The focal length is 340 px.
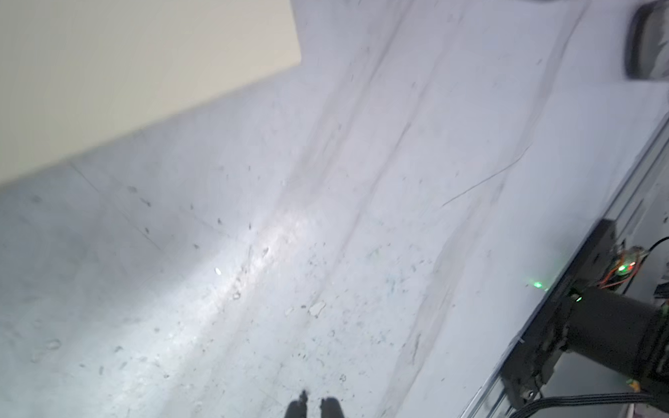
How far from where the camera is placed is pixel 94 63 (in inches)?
3.34

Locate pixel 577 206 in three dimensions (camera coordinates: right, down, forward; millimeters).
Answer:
(204, -1, 310)

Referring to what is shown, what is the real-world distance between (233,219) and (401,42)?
101 mm

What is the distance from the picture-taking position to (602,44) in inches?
10.38

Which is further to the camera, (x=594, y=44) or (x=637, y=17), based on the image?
(x=637, y=17)

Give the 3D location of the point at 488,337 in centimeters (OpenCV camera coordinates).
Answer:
(11.6, 9.3, 26.9)

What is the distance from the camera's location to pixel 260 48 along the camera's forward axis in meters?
0.11

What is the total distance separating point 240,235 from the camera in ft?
0.40

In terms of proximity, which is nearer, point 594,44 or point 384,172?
point 384,172

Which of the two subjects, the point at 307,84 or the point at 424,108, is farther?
the point at 424,108

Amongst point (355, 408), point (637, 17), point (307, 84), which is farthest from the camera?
point (637, 17)

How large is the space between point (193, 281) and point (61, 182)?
0.05m

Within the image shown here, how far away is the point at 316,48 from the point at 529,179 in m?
0.19

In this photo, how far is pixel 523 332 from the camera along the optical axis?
308 millimetres

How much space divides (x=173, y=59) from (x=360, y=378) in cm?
16.9

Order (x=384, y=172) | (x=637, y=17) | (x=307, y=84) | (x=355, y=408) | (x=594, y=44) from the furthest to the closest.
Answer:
(x=637, y=17) → (x=594, y=44) → (x=355, y=408) → (x=384, y=172) → (x=307, y=84)

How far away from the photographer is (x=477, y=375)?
0.27 metres

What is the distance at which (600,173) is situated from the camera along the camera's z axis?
322 mm

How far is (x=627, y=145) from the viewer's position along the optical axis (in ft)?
1.12

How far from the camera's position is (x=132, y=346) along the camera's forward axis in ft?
0.35

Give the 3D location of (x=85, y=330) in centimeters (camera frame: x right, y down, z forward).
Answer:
(-7.8, 3.6, 9.6)

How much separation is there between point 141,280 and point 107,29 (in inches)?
2.75

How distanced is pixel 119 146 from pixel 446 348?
224 mm
